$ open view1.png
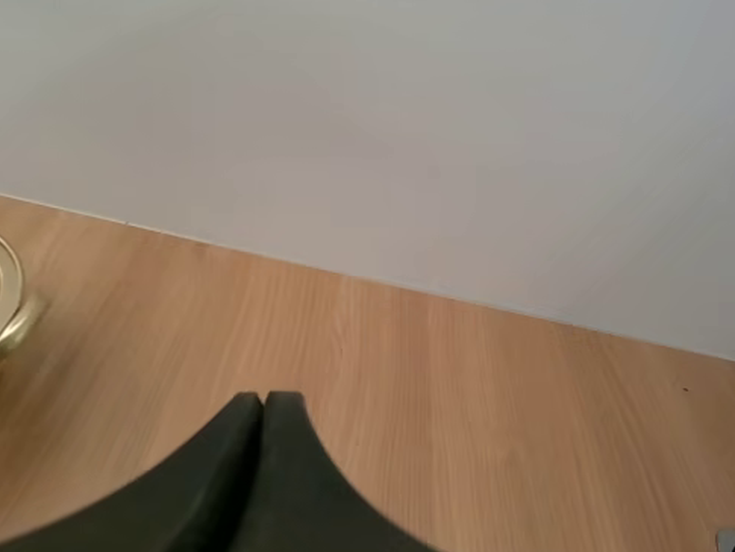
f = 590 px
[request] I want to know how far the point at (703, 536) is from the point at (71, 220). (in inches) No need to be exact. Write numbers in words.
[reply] Twenty-two inches
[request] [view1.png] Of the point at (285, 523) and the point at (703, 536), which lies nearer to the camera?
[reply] The point at (285, 523)
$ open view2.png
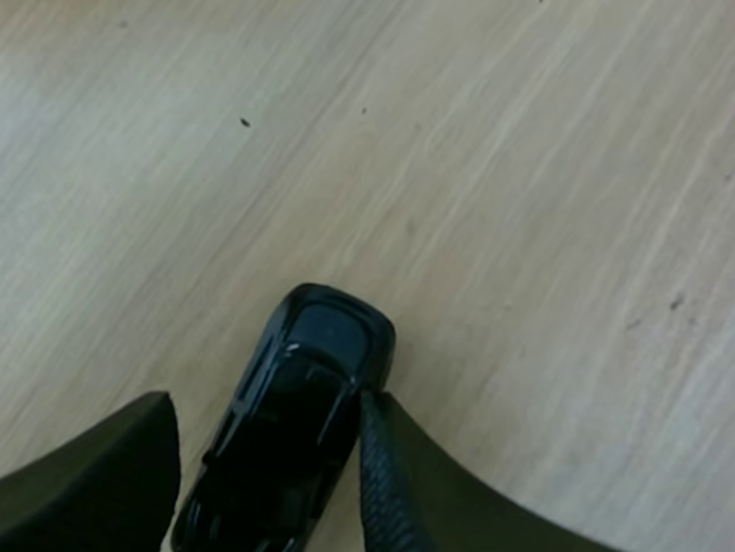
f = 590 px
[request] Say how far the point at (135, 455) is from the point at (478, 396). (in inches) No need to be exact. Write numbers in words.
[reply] Three inches
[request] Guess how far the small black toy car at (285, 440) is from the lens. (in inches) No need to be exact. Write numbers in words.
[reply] Five inches
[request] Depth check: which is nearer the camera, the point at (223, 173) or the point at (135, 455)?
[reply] The point at (135, 455)
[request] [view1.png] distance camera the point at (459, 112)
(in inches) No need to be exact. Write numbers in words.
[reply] Eighteen inches
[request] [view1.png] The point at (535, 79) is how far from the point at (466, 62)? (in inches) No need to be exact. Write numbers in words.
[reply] Two inches
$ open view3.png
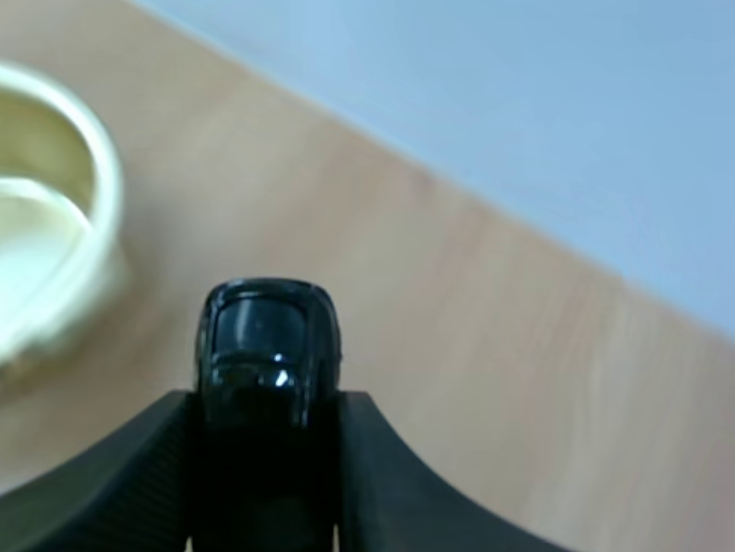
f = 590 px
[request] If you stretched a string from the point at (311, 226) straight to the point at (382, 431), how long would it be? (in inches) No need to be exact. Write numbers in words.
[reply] Nine inches
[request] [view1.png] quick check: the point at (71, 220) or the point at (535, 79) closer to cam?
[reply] The point at (535, 79)
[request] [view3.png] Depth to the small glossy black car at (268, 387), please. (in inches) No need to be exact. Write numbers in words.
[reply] Four inches
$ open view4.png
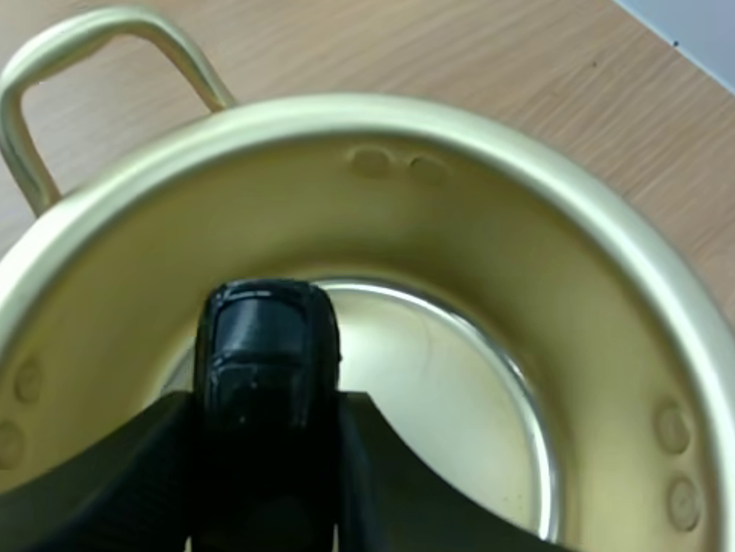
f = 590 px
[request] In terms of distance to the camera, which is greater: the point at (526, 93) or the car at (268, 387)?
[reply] The point at (526, 93)
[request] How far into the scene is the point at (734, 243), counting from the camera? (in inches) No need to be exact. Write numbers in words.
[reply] Eight inches
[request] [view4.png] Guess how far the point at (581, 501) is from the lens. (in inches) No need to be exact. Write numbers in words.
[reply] Six inches
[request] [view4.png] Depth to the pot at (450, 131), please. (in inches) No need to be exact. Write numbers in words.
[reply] Five inches
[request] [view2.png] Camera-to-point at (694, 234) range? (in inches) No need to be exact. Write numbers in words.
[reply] Six inches
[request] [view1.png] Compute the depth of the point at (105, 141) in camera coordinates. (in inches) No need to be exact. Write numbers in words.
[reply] Nineteen inches
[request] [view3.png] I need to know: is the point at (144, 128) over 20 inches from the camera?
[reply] No
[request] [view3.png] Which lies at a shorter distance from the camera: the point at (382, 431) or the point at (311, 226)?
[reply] The point at (382, 431)
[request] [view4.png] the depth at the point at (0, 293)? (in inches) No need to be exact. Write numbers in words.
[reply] Five inches
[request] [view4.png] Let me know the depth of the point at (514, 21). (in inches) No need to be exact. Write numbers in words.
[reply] Ten inches
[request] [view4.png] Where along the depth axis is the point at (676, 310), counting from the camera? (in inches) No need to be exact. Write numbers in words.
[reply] Five inches
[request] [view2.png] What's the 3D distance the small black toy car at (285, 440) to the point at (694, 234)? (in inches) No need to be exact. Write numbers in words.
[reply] Four inches
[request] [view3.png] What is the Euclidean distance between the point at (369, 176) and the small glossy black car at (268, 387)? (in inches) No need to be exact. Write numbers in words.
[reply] Ten inches
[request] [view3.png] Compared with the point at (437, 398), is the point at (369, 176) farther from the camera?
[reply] Yes
